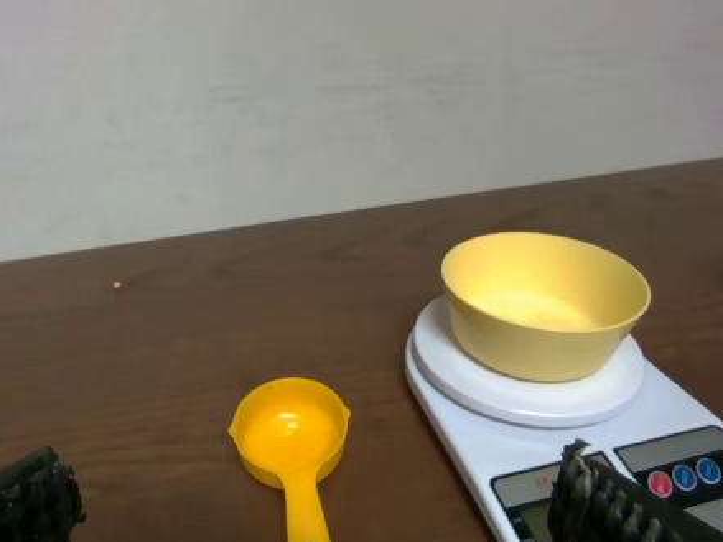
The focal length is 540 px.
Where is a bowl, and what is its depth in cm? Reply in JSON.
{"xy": [550, 297], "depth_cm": 36.6}
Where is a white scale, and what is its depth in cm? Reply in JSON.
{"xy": [506, 420], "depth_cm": 29.7}
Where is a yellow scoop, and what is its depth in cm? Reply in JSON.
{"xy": [287, 430], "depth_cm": 33.0}
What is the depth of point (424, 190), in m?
0.655
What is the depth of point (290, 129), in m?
0.579
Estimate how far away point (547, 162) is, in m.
0.682
